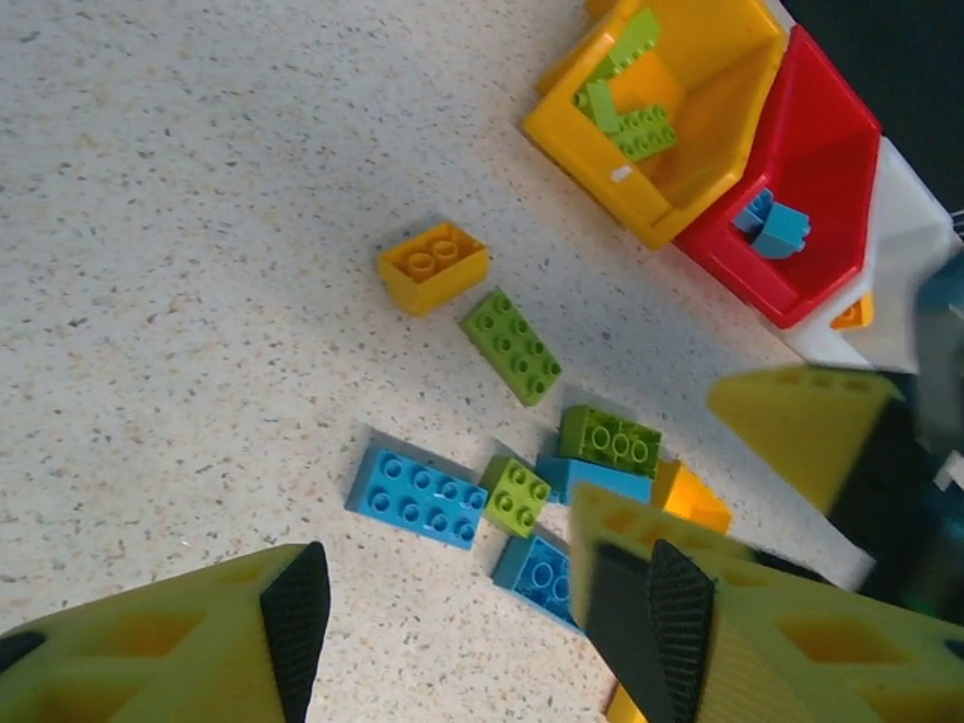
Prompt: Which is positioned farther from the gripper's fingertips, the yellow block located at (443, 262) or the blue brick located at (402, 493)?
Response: yellow block

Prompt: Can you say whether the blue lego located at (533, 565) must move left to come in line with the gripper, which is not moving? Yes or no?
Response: Yes

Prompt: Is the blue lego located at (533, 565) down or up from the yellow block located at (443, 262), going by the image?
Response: down

